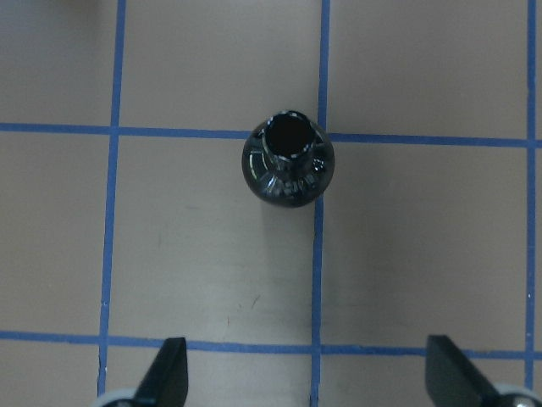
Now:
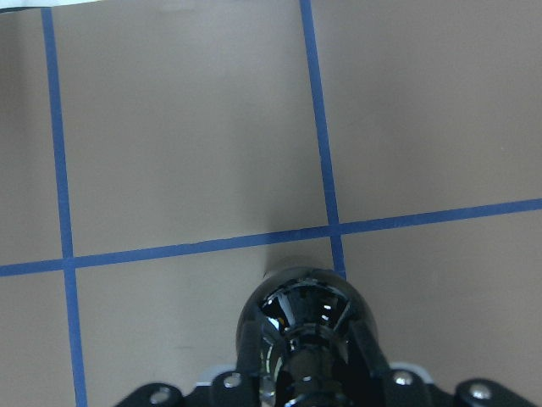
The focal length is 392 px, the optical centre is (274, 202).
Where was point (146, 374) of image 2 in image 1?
[147, 273]
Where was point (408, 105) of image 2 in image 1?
[401, 78]
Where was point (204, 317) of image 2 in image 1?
[203, 232]
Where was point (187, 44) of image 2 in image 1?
out of view
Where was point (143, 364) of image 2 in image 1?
[146, 264]
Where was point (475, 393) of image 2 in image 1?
on the gripper
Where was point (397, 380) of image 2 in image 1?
on the gripper
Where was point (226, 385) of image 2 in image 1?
on the gripper
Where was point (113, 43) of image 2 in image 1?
out of view
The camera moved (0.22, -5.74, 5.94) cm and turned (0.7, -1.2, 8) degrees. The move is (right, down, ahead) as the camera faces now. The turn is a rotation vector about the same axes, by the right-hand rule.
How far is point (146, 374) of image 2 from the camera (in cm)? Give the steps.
Same point in image 1: (147, 273)
Lens distortion: small
Without the rotation = (147, 273) rotated by (-0.7, 1.2, -8) degrees = (167, 294)
Parallax in y = 294 - 374 = -80 px
Pixels from centre = 294 - 202 = 92 px
Depth = (focal length · move down - pixels from centre · move ahead) / parallax = (392 · (-5.74) - 92 · 5.94) / (-80) = (-2250.08 - 546.48) / (-80) = -2796.56 / (-80) = 35.0 cm
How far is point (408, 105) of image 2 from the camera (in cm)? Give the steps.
Same point in image 1: (401, 78)
Lens distortion: small
Without the rotation = (401, 78) rotated by (-0.7, 1.2, -8) degrees = (391, 65)
Parallax in y = 65 - 105 = -40 px
Pixels from centre = 65 - 202 = -137 px
Depth = (focal length · move down - pixels from centre · move ahead) / parallax = (392 · (-5.74) - (-137) · 5.94) / (-40) = (-2250.08 - (-813.78)) / (-40) = -1436.3 / (-40) = 35.9 cm
